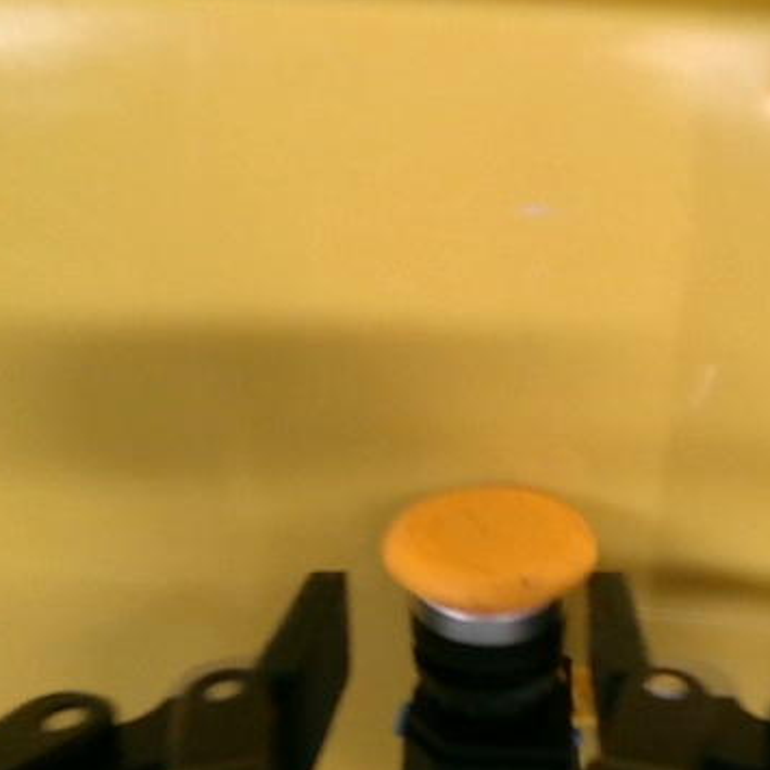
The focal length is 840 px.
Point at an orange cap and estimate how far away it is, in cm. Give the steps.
Pixel: (489, 552)
Endpoints: (382, 552), (597, 552)
Apparent size = 597 - 382 = 215 px
Real size ~ 3.9 cm
Depth = focal length * real size / apparent size = 840 * 3.9 / 215 = 15.2 cm
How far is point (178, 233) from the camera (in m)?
0.17
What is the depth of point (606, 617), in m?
0.14
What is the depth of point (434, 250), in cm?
16.7
